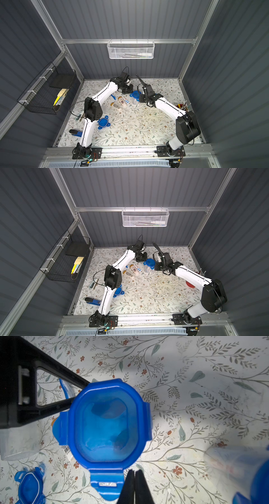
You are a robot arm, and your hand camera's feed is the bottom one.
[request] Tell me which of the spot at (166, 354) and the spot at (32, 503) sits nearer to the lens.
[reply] the spot at (166, 354)
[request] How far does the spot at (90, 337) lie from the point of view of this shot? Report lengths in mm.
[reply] approx. 341 mm
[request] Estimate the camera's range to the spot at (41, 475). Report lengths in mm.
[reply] approx. 316 mm
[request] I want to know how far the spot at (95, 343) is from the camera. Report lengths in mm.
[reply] approx. 330 mm
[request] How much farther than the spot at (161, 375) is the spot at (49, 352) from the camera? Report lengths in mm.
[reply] approx. 140 mm
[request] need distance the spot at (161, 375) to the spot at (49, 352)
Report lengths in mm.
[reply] approx. 424 mm
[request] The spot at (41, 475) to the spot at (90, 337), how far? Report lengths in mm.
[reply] approx. 414 mm
